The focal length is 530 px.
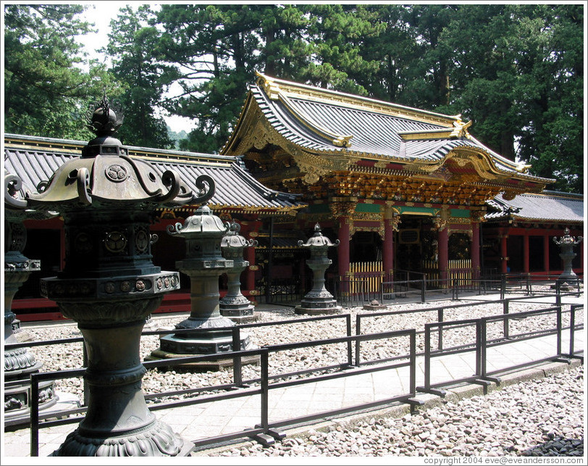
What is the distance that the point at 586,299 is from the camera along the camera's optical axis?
5539mm

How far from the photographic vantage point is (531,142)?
34.4 m

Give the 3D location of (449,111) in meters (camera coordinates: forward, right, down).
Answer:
(33.53, 9.86, -7.73)

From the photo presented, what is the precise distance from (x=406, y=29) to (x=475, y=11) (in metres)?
5.48

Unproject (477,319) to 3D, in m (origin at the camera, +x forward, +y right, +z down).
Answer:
(6.89, 2.40, 1.12)

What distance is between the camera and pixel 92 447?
3.76 meters

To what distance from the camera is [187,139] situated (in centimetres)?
3022

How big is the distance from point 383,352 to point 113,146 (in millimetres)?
6427

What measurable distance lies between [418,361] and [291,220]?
10.5m

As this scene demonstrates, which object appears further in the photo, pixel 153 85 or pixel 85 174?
pixel 153 85

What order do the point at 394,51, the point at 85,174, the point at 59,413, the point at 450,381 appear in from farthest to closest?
the point at 394,51 → the point at 450,381 → the point at 59,413 → the point at 85,174

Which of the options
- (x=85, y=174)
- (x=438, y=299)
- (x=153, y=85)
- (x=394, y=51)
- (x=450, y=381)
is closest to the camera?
(x=85, y=174)

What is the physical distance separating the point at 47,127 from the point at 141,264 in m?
20.8

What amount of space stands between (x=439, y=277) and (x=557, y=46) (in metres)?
18.7

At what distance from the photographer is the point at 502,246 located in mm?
23625

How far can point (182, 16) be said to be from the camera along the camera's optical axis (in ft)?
96.5

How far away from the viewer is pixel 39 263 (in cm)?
621

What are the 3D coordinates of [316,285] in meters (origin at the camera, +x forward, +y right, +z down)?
(14.24, 0.62, 1.43)

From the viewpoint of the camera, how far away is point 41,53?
21.0m

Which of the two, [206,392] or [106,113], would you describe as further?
[206,392]

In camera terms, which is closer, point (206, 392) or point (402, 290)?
point (206, 392)

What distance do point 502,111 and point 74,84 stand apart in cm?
2491

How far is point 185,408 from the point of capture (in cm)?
609
